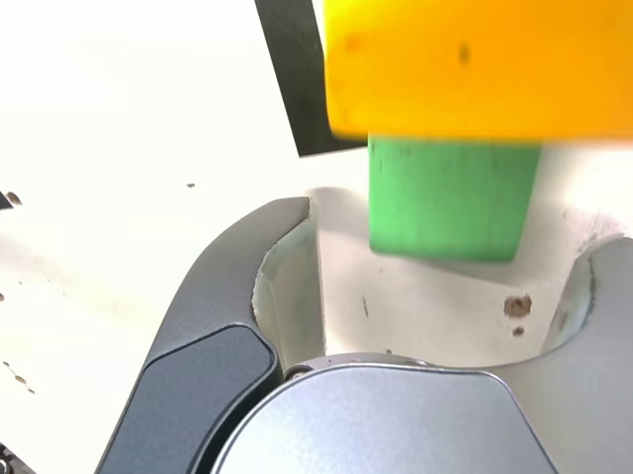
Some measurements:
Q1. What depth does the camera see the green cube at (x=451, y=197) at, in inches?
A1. Relative to the camera, the green cube at (x=451, y=197) sits at a depth of 4.0 in.

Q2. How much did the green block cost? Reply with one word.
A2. Unknown

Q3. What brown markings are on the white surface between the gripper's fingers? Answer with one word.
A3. Spots

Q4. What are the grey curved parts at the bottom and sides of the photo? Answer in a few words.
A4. The robot gripper's fingers

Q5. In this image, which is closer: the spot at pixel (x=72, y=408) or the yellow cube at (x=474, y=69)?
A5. Looking at the spot at pixel (x=72, y=408) and the yellow cube at (x=474, y=69), the camera sits closer to the yellow cube at (x=474, y=69).

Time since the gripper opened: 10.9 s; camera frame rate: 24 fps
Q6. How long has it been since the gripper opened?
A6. It has been 10.9 s since the gripper opened.

